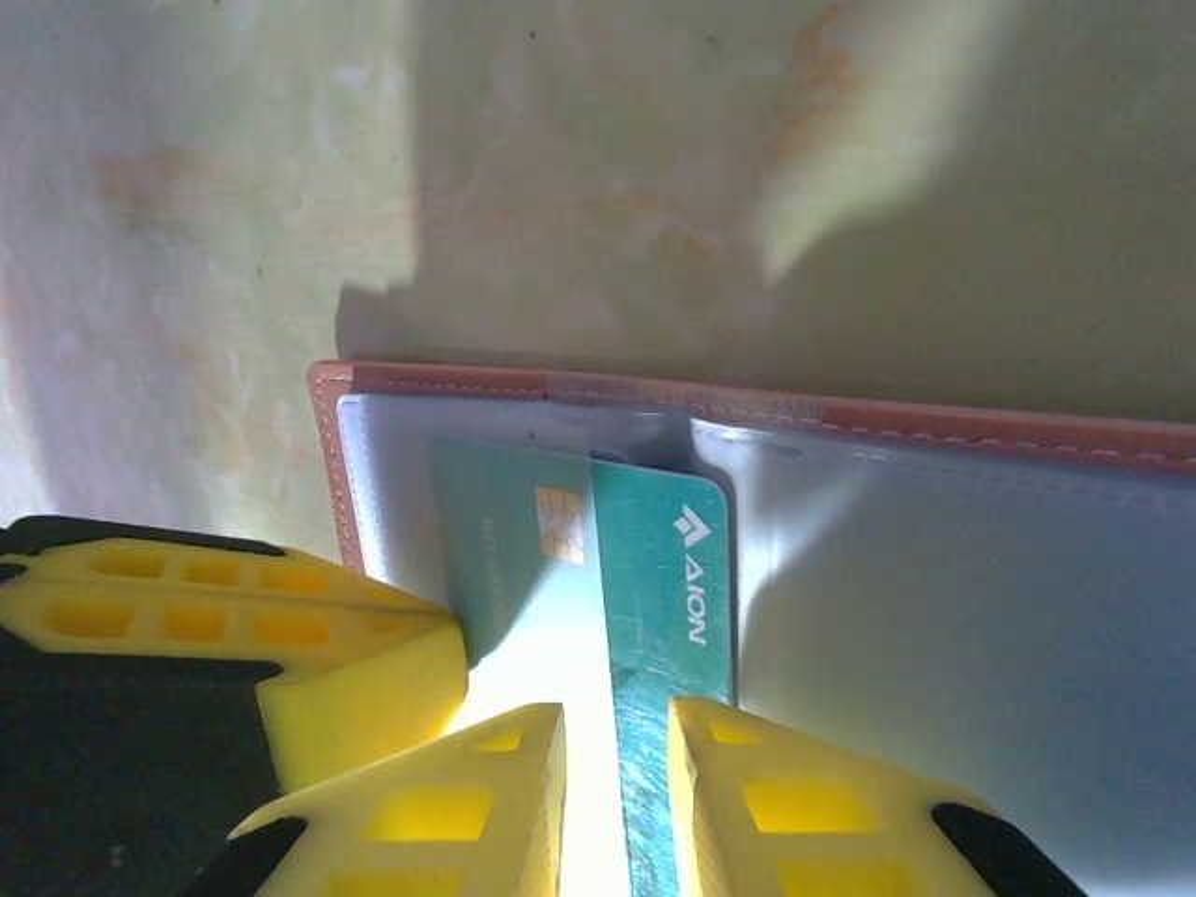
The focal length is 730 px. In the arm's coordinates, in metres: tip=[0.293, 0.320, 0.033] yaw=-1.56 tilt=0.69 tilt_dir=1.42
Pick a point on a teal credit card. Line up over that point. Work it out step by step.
Teal credit card: pixel (600, 559)
Where the gripper would land: (669, 687)
Gap right in the image ≈ -0.012 m
Gap up in the image ≈ 0.017 m
Image right, in the arm's axes = (cos(yaw), sin(yaw)) = (cos(-1.56), sin(-1.56)) = (0.011, -1.000)
Image up, in the arm's axes = (-sin(yaw), cos(yaw)) = (1.000, 0.011)
Move = gap right × image right + gap up × image up = -0.012 × (0.011, -1.000) + 0.017 × (1.000, 0.011) = (0.017, 0.012) m
Target = tip + move = (0.293, 0.320) + (0.017, 0.012) = (0.310, 0.332) m
Length of the move = √(0.017² + 0.012²) = 0.021 m
Lined up before the move (within 0.02 m)? 0.021 ≥ 0.02, so no
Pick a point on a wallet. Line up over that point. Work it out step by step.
Wallet: pixel (965, 602)
Where the gripper would land: (669, 687)
Gap right in the image ≈ 0.033 m
Gap up in the image ≈ 0.023 m
Image right, in the arm's axes = (cos(yaw), sin(yaw)) = (cos(-1.56), sin(-1.56)) = (0.011, -1.000)
Image up, in the arm's axes = (-sin(yaw), cos(yaw)) = (1.000, 0.011)
Move = gap right × image right + gap up × image up = 0.033 × (0.011, -1.000) + 0.023 × (1.000, 0.011) = (0.023, -0.033) m
Target = tip + move = (0.293, 0.320) + (0.023, -0.033) = (0.316, 0.287) m
Length of the move = √(0.023² + (-0.033)²) = 0.040 m
Lined up before the move (within 0.02 m)? 0.040 ≥ 0.02, so no
